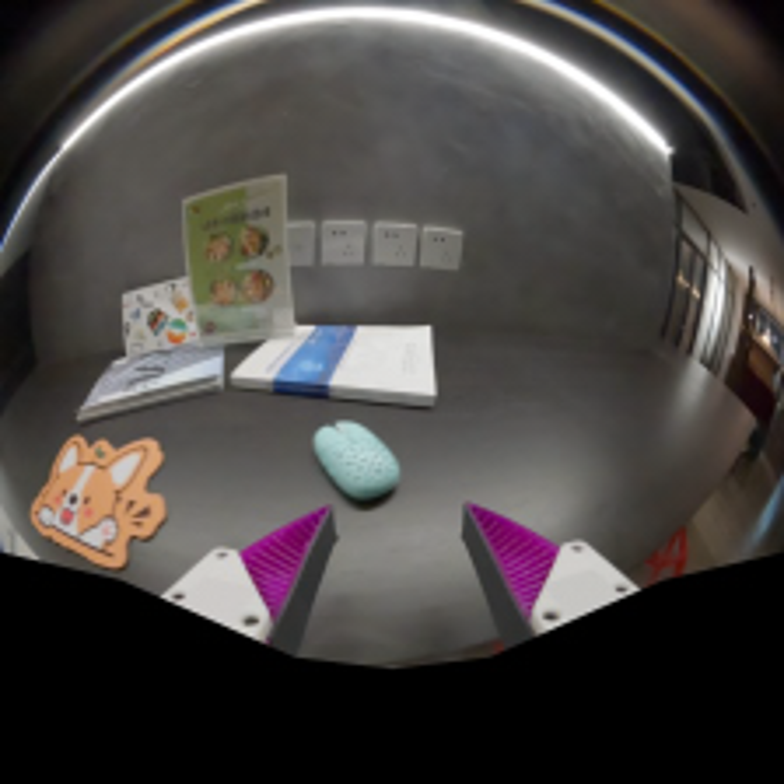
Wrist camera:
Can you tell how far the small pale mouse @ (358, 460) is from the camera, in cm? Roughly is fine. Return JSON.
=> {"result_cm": 27}
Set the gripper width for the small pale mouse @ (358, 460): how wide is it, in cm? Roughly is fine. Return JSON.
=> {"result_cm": 6}
